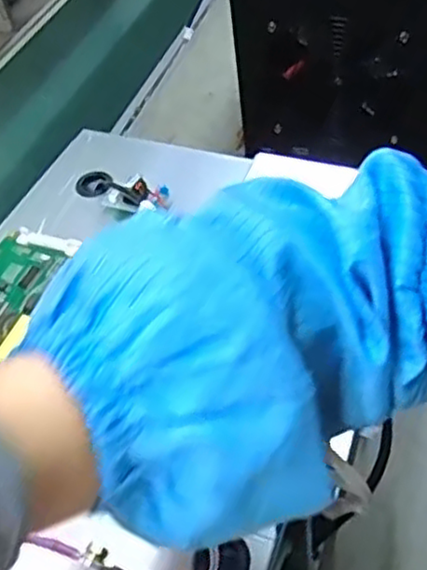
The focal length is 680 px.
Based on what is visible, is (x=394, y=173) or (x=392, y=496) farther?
(x=392, y=496)

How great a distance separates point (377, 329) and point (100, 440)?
0.337 ft

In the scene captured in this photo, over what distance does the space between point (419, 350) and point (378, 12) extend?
606mm

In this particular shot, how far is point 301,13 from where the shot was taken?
0.79 meters

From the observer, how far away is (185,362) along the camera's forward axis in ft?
0.70

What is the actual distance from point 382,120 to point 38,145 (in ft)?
2.31

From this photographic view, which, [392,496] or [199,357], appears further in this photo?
[392,496]

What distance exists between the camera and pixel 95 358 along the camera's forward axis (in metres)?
0.21

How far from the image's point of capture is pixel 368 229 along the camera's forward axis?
245 millimetres

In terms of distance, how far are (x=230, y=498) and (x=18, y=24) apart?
132.7 cm

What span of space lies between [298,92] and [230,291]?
72.9cm

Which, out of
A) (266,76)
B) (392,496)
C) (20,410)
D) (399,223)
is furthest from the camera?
(266,76)

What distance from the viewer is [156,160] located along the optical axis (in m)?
0.60

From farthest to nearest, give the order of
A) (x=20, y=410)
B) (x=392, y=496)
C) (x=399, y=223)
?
(x=392, y=496)
(x=399, y=223)
(x=20, y=410)

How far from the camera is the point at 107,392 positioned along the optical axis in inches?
8.31

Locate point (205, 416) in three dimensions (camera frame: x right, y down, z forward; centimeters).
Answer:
(-0.2, 3.8, 21.4)

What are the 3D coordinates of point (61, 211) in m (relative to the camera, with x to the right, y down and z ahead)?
(-0.125, -0.063, 0.580)

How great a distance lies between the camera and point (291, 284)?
24.6 centimetres

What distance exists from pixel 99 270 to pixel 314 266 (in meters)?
0.07

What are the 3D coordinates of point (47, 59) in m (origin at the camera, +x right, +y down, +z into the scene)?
(-0.336, -0.457, 1.369)

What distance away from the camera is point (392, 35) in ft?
2.52

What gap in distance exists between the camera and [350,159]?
0.94 meters

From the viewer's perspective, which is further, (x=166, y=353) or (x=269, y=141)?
(x=269, y=141)
